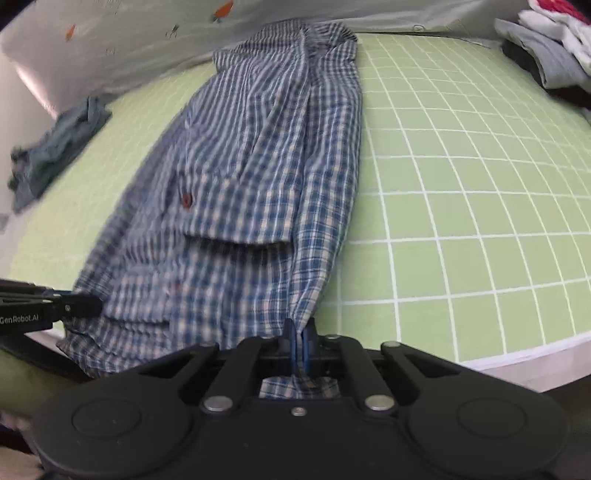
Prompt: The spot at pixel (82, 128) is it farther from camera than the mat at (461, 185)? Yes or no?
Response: yes

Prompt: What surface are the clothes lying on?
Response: They are lying on a soft, light green surface with a white grid pattern, like a bed or padded mat.

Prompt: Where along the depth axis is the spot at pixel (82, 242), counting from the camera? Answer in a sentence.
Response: The camera is 288 mm from the spot at pixel (82, 242).

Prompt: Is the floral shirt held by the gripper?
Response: It's checked, not floral, but yes.

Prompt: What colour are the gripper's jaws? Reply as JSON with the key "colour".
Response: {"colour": "black"}

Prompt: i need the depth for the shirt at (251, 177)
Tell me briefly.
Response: Somewhere near 219 mm.

